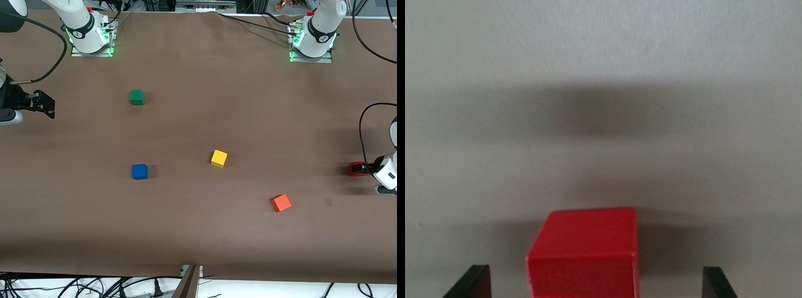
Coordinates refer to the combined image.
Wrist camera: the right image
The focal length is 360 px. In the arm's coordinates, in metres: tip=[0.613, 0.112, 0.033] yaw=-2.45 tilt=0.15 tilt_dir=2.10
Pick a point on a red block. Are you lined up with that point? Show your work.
Red block: at (585, 277)
Where the gripper would land: (597, 274)
Error right in the picture ≈ -0.005 m
Error up in the picture ≈ -0.002 m
Picture right, in the arm's axes = (cos(yaw), sin(yaw)) = (cos(-2.45), sin(-2.45)) = (-0.770, -0.638)
Picture up, in the arm's axes = (-sin(yaw), cos(yaw)) = (0.638, -0.770)
Move = error right × picture right + error up × picture up = -0.005 × (-0.770, -0.638) + (-0.002) × (0.638, -0.770) = (0.003, 0.005) m
Goal = tip + move = (0.613, 0.112) + (0.003, 0.005) = (0.616, 0.117) m
Length of the move = √(0.003² + 0.005²) = 0.006 m
Lined up (within 0.02 m)? 0.006 < 0.02, so yes
